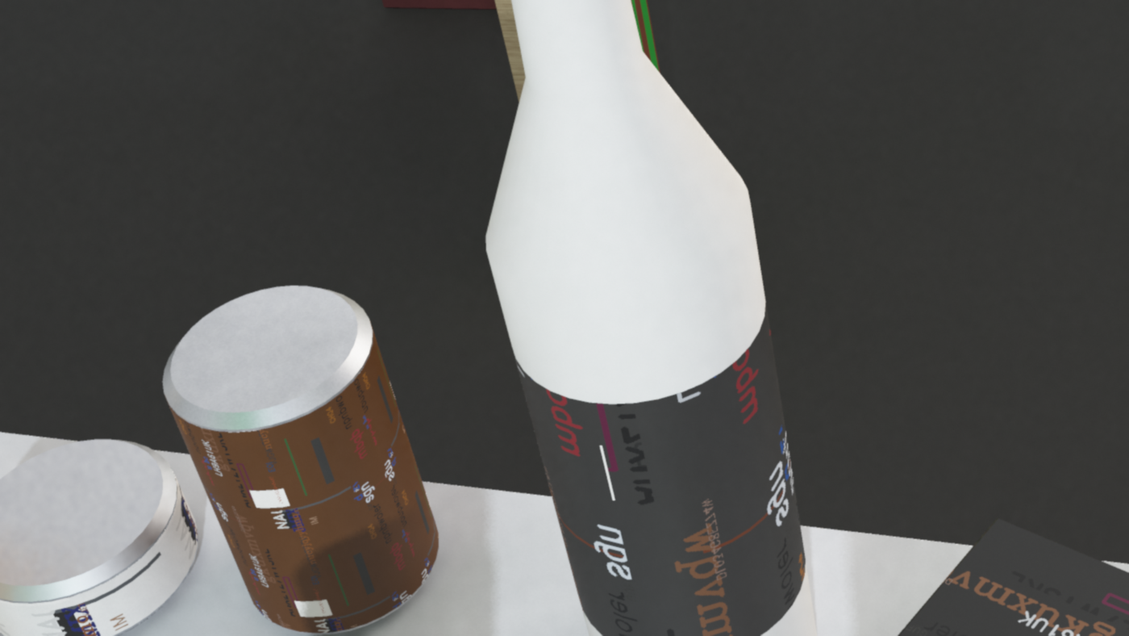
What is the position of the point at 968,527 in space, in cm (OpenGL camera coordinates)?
(37.0, -19.2, -174.3)

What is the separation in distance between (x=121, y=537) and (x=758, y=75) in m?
1.782

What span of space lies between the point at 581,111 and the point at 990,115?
181.6cm

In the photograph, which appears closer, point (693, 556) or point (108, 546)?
point (693, 556)

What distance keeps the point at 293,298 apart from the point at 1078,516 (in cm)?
121.5

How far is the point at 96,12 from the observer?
2868 millimetres

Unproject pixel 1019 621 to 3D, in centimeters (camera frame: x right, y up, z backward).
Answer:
(10.5, -7.0, -43.8)

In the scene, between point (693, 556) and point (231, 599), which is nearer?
point (693, 556)

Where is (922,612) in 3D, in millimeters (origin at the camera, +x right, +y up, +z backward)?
(84, -69, -445)

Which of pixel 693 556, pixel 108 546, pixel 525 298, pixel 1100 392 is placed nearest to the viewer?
pixel 525 298

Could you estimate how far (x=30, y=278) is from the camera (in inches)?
92.35

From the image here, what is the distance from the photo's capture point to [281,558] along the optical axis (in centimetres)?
66.4

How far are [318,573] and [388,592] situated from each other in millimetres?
30

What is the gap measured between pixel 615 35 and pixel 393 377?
159.6 cm

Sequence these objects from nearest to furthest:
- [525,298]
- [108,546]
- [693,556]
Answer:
1. [525,298]
2. [693,556]
3. [108,546]

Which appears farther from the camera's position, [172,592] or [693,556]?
[172,592]

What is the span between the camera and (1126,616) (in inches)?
17.06

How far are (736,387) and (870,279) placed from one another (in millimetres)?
1527

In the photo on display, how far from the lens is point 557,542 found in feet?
2.321

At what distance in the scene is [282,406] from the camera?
62.5 cm

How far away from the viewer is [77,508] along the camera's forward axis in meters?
0.719

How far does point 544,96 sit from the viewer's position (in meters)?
0.499

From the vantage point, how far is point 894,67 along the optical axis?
2.350 m
